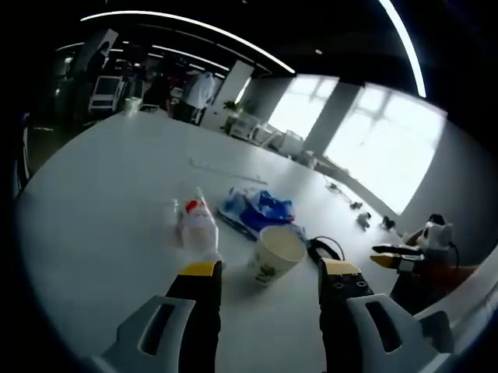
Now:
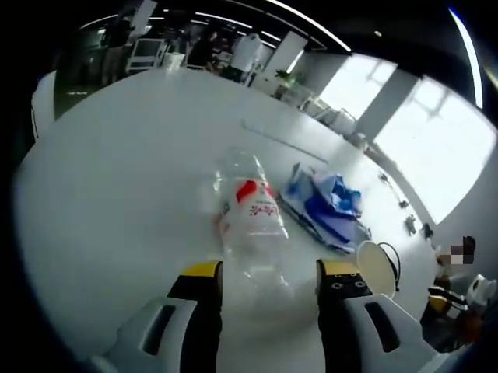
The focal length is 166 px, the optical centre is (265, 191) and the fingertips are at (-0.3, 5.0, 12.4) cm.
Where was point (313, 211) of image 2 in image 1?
[247, 219]
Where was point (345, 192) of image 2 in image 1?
[275, 203]
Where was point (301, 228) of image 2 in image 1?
[237, 232]
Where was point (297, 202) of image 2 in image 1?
[233, 214]
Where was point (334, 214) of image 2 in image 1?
[266, 219]
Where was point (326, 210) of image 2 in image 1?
[258, 218]
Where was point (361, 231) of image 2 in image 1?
[295, 230]
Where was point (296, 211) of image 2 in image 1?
[232, 220]
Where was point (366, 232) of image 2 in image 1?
[300, 230]
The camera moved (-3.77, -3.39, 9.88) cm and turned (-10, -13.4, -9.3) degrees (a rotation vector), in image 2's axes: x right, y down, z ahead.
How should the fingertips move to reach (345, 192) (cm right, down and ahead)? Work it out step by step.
In image 1: (275, 203)
Lens distortion: too large to triangulate
Depth by eye ≈ 31.4 cm
Right of the camera ≈ 16.4 cm
Down from the camera ≈ 0.1 cm
Offset = (right, down, depth) - fingertips = (16.4, 0.1, 31.4) - (-0.3, 5.0, 12.4) = (16.7, -4.9, 19.0) cm
Between the fingers? no
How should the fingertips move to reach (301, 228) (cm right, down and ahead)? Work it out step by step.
In image 1: (237, 232)
Lens distortion: too large to triangulate
Depth by eye ≈ 23.0 cm
Right of the camera ≈ 5.2 cm
Down from the camera ≈ 5.3 cm
Offset = (right, down, depth) - fingertips = (5.2, 5.3, 23.0) - (-0.3, 5.0, 12.4) = (5.5, 0.3, 10.6) cm
Between the fingers? no
